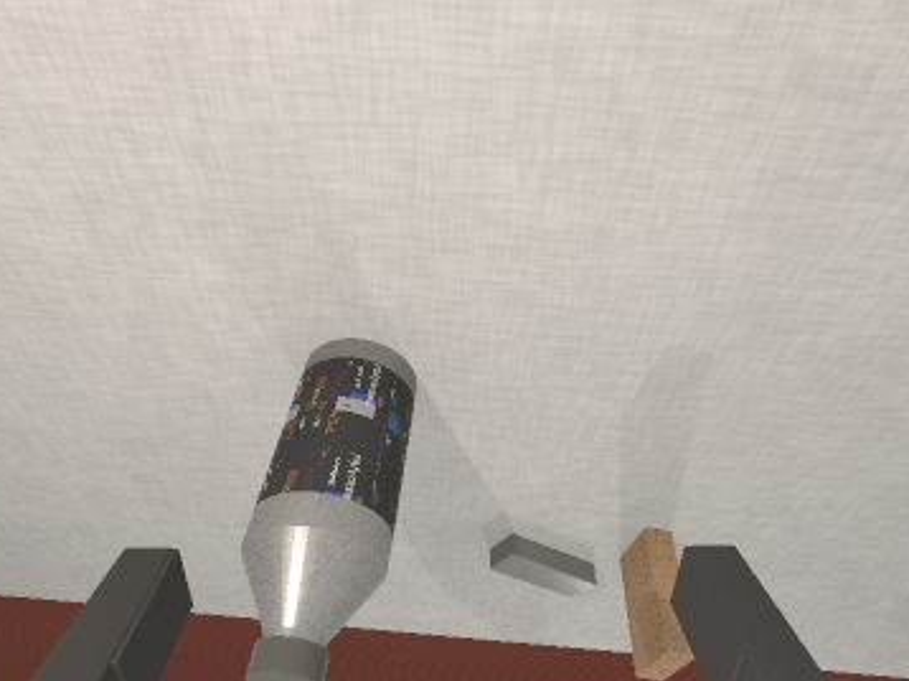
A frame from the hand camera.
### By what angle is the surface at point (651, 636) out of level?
Around 89°

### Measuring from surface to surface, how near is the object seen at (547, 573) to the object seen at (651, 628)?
Around 2.2 cm

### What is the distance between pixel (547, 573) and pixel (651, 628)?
Around 8.7 cm

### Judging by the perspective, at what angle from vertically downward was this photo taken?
Around 42°

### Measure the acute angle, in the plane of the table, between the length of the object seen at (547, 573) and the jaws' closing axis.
Around 29°

